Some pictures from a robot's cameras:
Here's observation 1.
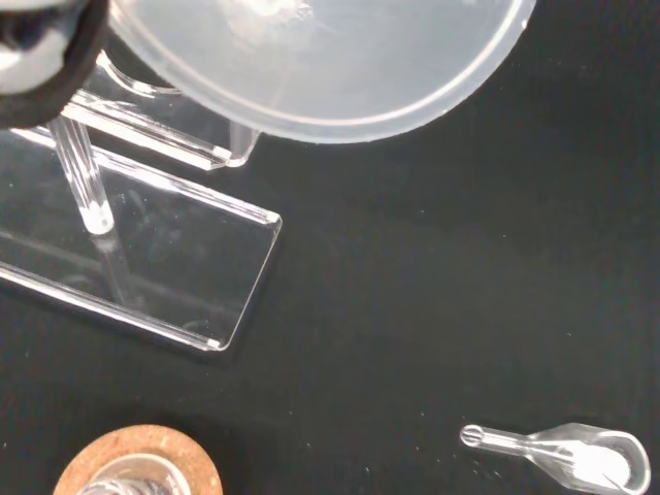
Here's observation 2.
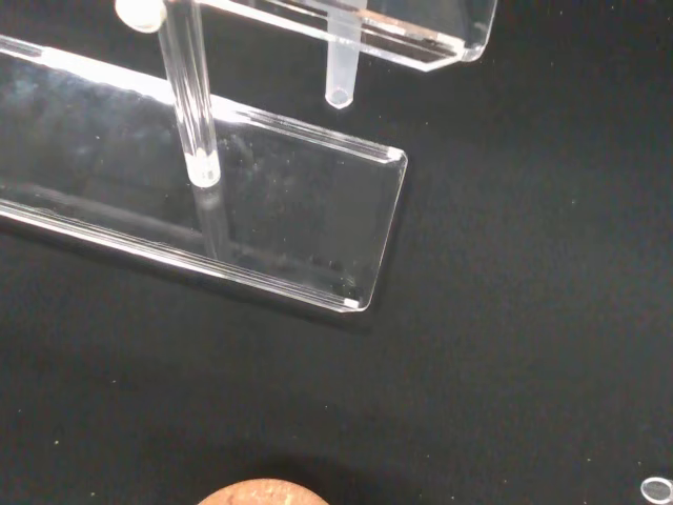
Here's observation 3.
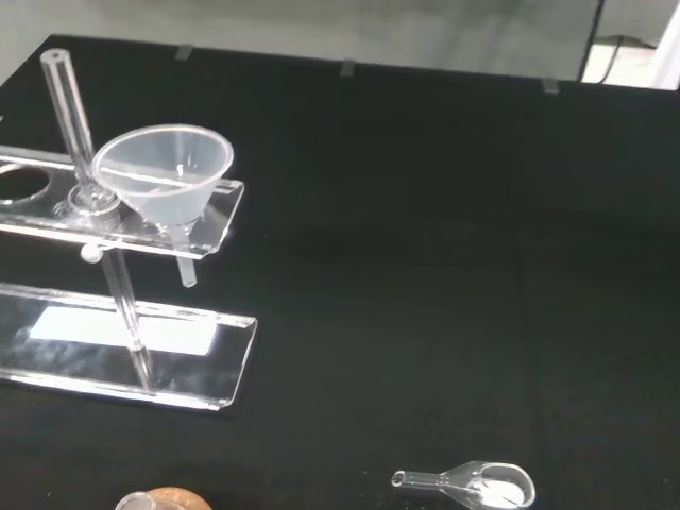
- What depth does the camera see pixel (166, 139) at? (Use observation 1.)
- ~0.415 m
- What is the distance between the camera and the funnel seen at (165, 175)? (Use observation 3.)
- ~0.455 m
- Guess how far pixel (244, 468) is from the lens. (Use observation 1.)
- ~0.332 m
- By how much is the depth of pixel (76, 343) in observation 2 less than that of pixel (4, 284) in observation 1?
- 0.062 m
